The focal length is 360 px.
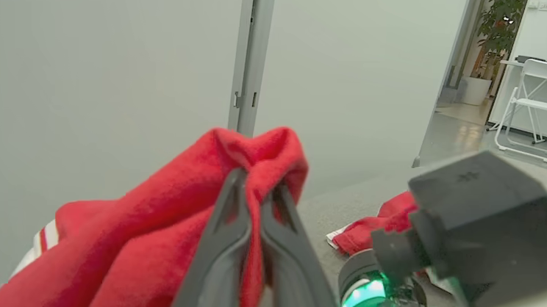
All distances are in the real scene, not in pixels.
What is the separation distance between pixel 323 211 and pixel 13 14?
57.0 centimetres

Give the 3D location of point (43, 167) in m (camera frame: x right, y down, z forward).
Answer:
(-0.396, 0.024, 0.590)

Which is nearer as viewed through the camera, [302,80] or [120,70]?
[120,70]

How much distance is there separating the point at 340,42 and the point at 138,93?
58.6 centimetres

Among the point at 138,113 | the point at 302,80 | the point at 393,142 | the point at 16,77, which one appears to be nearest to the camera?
the point at 16,77

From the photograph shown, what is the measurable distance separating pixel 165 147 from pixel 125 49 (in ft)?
0.721

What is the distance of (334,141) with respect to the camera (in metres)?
1.161

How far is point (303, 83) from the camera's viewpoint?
37.64 inches

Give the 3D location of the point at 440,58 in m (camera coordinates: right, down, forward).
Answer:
(0.661, -0.376, 1.489)

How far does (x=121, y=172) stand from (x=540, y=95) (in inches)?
151.54

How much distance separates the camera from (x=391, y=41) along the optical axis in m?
1.182

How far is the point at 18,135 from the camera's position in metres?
0.542

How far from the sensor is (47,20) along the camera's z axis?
503mm

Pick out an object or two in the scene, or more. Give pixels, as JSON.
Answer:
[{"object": "red garment", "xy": [118, 290]}]

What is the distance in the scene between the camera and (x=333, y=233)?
58.1cm

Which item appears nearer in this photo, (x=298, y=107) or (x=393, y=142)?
(x=298, y=107)

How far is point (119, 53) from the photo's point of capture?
0.599m

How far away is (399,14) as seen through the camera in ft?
3.810
